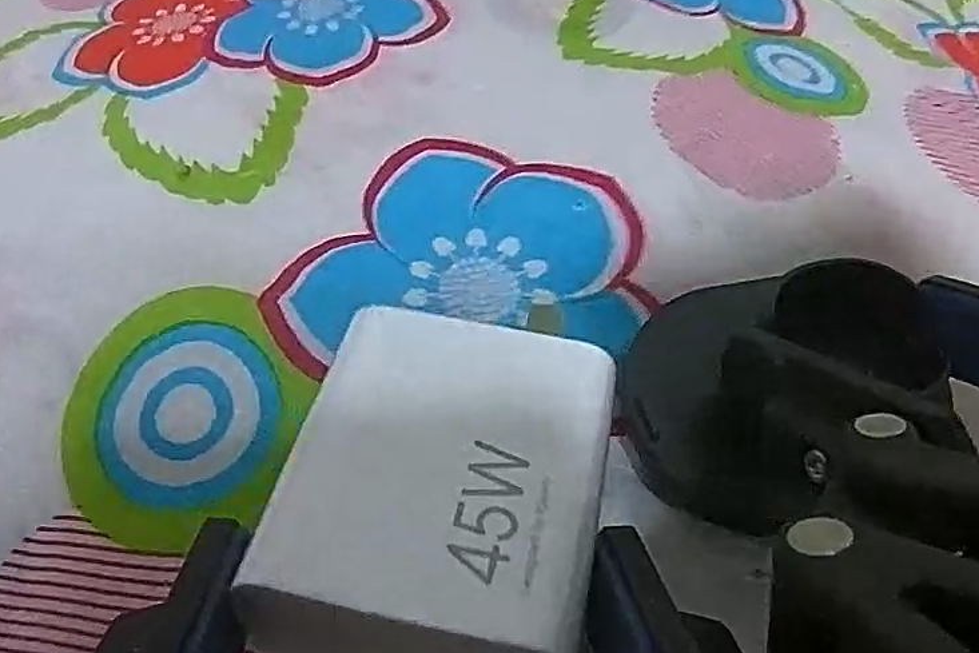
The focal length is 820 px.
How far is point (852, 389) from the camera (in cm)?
10.3
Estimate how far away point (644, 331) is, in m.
0.154
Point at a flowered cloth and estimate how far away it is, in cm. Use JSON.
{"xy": [270, 140], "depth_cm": 20.7}
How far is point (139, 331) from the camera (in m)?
0.169
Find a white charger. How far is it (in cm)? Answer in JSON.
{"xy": [440, 510], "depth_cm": 10.7}
